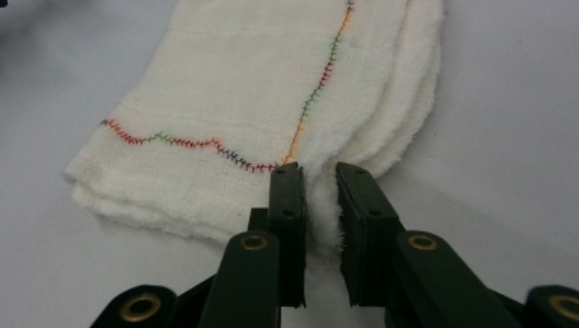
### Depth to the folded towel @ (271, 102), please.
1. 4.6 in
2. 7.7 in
1. 4.6 in

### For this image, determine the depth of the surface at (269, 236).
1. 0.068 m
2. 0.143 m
1. 0.068 m

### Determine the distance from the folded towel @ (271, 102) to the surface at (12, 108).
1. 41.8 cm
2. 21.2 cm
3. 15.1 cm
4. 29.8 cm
2. 21.2 cm

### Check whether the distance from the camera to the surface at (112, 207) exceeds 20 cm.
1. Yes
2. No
2. No

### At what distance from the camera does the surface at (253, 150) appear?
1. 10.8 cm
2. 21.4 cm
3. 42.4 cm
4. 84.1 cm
1. 10.8 cm

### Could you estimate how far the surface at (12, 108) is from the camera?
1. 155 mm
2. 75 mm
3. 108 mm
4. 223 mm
4. 223 mm

